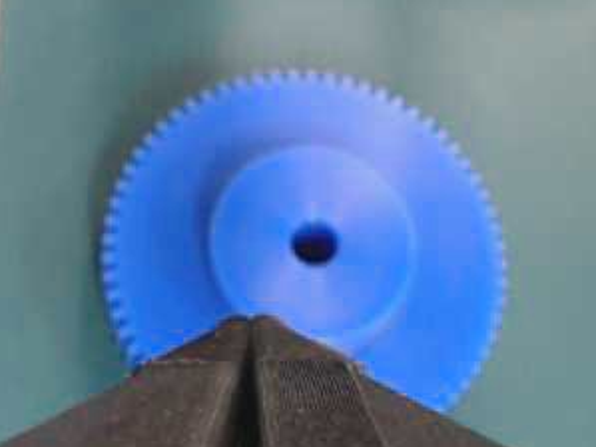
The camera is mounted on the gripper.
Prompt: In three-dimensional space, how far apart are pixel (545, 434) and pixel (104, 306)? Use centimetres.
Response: around 12.0 cm

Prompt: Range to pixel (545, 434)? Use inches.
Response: around 13.1 in

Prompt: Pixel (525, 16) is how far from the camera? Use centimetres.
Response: around 37.4 cm

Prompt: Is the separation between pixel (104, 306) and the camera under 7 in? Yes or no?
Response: no

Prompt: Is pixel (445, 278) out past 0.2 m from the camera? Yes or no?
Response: yes

